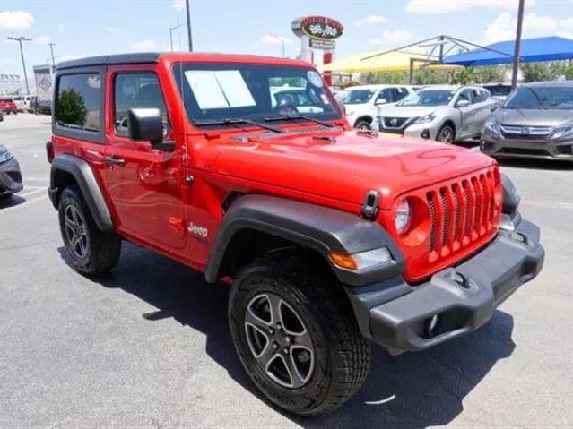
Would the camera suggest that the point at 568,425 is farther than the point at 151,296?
No

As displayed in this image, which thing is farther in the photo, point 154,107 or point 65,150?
point 65,150

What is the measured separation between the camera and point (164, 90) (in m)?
3.24

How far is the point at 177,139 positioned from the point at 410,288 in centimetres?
169

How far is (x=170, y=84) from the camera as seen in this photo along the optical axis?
3214mm

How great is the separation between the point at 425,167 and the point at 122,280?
3087 millimetres

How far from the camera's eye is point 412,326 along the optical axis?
6.96 feet

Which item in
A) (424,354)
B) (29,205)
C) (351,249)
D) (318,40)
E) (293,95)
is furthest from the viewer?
(318,40)

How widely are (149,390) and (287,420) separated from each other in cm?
83

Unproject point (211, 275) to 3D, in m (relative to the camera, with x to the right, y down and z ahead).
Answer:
(-0.43, 0.35, 2.91)

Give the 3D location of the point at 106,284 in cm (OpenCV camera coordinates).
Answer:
(-160, 62, 450)

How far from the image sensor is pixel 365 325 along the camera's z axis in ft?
7.03

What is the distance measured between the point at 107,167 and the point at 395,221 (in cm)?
250

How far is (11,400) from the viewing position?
2823 mm

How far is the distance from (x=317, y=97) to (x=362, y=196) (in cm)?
199

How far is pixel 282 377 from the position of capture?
272 cm

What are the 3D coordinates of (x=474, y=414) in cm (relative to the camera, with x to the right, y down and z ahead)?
(99, 105, 266)

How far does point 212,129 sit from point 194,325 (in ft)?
4.74

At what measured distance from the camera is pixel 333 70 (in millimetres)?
27527

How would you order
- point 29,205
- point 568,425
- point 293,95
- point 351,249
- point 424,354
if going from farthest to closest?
1. point 29,205
2. point 293,95
3. point 424,354
4. point 568,425
5. point 351,249

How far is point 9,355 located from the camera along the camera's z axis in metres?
3.32

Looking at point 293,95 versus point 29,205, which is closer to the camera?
point 293,95

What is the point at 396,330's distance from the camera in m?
2.06
